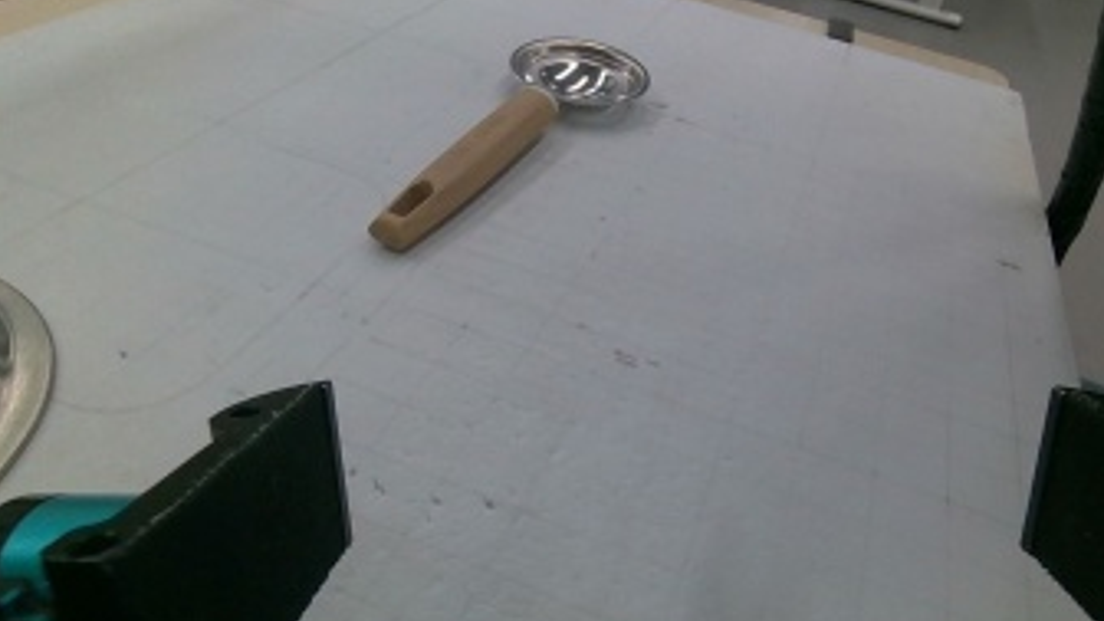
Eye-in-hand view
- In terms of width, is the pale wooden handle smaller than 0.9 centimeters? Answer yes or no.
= no
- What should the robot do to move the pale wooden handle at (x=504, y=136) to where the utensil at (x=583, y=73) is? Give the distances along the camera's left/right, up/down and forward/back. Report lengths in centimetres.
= 3.1 right, 5.7 up and 7.0 forward
